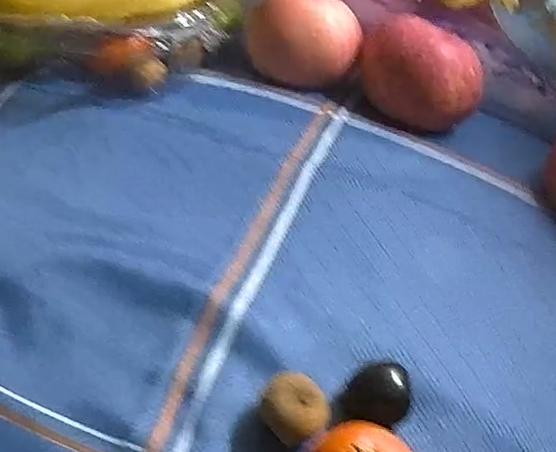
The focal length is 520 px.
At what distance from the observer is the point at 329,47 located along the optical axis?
0.311 metres

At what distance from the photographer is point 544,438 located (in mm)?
192

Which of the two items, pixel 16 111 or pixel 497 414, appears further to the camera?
pixel 16 111

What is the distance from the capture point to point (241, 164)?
27.8cm

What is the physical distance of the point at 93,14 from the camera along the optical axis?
0.276 meters

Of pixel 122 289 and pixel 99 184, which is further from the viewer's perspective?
pixel 99 184

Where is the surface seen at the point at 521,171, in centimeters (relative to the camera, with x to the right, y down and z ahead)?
(16.0, -4.6, 32.3)

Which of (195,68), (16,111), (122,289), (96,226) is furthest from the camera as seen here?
(195,68)

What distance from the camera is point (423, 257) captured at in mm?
251

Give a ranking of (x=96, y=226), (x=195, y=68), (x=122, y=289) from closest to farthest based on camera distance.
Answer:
(x=122, y=289) → (x=96, y=226) → (x=195, y=68)

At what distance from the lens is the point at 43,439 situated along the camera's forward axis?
16.8cm

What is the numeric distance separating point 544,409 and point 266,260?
0.146 m

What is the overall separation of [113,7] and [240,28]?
9.0 cm

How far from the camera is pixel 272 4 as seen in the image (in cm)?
31.0

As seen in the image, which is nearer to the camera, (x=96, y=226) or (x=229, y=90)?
(x=96, y=226)

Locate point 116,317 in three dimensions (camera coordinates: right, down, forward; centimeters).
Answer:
(-6.8, 3.5, 20.6)

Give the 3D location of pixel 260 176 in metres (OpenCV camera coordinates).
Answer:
(-0.009, -0.027, 0.273)

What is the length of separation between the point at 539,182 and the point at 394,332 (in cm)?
18.0

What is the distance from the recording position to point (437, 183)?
292 mm

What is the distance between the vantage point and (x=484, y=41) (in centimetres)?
34.0

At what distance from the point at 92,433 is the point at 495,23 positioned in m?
0.353

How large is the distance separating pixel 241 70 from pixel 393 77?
0.327 ft

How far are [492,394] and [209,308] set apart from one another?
130 millimetres
